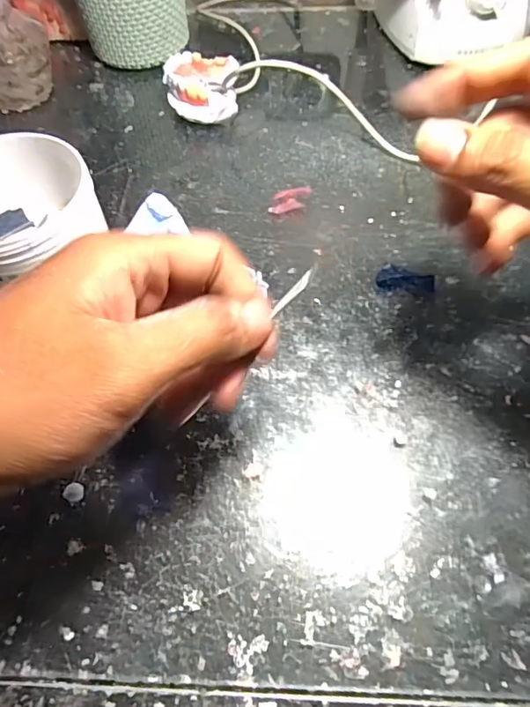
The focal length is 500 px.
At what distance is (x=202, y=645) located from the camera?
208mm

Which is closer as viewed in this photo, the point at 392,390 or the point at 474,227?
the point at 474,227

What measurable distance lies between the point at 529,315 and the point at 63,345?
262 millimetres

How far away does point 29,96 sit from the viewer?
40.5 centimetres

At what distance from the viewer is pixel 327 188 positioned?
0.356 metres

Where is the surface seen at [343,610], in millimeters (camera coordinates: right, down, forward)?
(34, 110, 214)

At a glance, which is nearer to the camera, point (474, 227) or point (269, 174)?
point (474, 227)

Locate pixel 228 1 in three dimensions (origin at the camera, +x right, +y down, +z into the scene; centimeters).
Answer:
(-3.7, -35.8, 50.6)

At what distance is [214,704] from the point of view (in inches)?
7.82

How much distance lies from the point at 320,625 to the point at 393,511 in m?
0.060

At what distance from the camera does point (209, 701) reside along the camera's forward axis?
199mm

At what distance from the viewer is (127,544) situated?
9.06 inches

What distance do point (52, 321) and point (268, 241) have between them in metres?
0.205

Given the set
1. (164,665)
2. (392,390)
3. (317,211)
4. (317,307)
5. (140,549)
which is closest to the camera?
(164,665)

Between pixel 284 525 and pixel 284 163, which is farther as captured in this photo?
pixel 284 163

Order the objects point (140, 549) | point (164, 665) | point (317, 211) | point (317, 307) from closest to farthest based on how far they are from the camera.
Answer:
point (164, 665)
point (140, 549)
point (317, 307)
point (317, 211)

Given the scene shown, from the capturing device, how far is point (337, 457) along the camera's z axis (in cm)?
25.0

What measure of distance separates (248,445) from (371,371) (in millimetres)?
79

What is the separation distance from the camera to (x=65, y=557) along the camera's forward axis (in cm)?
22.7

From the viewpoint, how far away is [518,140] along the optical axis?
16.4 cm

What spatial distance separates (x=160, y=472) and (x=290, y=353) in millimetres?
95

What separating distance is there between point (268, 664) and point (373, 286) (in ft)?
0.681

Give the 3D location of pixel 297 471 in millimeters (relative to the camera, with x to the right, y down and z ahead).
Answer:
(16, 58, 247)
